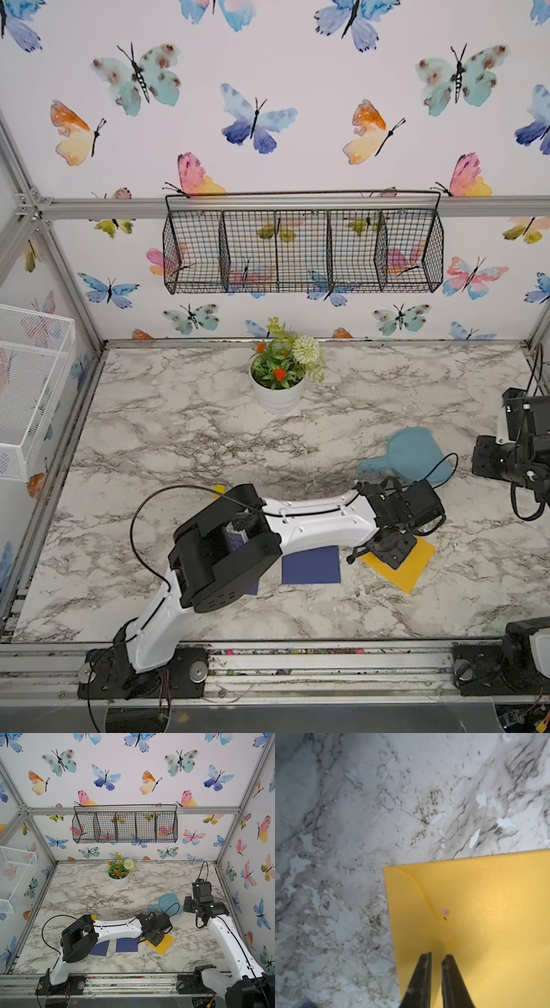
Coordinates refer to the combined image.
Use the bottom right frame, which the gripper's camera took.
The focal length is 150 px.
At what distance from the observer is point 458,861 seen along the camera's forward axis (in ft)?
0.303

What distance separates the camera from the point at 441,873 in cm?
9.4

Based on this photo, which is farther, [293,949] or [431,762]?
[293,949]

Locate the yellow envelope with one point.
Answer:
(486, 923)

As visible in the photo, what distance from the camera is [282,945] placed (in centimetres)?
11.9

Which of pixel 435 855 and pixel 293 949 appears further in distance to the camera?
pixel 293 949

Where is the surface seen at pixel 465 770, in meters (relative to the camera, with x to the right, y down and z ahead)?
(0.031, -0.054, 0.087)

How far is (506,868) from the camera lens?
87 millimetres

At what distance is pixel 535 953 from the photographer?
0.090 metres

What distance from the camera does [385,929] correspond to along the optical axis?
106 mm

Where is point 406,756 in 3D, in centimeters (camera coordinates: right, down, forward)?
(-0.3, -6.2, 9.2)

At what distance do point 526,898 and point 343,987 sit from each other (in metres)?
0.137

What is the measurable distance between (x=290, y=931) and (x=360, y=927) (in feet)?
0.158

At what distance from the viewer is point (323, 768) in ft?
0.329

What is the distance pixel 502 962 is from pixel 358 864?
11.1 centimetres

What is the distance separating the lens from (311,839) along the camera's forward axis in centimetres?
10.7
